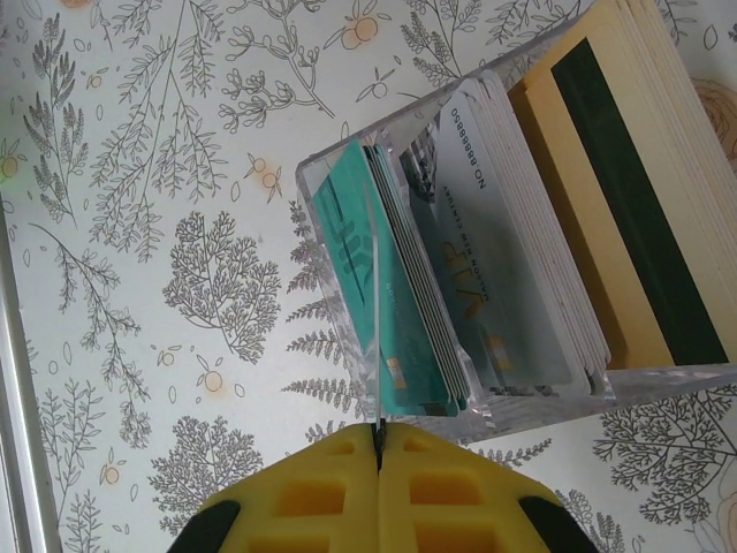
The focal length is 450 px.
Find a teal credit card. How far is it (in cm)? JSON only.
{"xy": [412, 385], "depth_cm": 14.5}
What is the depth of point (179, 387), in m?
0.210
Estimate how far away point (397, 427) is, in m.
0.086
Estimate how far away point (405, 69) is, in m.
0.194
